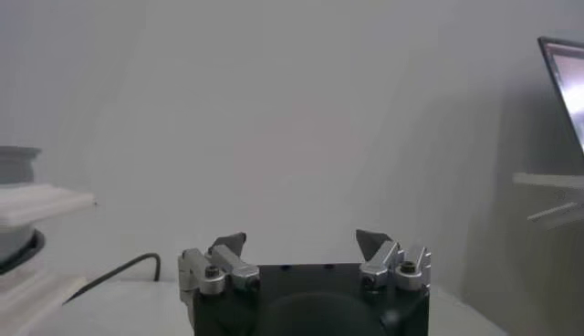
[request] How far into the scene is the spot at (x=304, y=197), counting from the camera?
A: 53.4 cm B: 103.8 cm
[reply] A
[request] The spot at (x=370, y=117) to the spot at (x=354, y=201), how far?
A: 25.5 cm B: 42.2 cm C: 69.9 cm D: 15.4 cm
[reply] D
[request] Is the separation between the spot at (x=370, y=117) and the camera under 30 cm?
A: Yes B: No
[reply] B
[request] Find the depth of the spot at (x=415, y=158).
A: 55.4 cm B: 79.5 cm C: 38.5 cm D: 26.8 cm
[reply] A
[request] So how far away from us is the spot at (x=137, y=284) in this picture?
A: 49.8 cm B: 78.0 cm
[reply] A
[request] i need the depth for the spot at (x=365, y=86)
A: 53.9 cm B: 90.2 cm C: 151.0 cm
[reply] A
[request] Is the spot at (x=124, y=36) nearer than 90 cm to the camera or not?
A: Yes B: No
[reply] A
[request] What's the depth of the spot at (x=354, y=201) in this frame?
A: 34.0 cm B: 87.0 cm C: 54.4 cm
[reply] C
